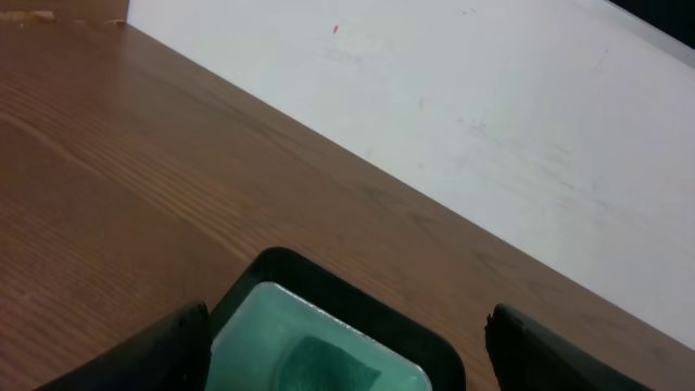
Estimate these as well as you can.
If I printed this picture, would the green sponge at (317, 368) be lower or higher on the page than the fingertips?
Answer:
The green sponge at (317, 368) is lower in the picture.
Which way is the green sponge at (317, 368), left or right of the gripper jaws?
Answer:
Going by the photo, left.
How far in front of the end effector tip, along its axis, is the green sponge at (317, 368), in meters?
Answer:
About 0.088 m.
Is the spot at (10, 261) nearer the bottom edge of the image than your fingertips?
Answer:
No.
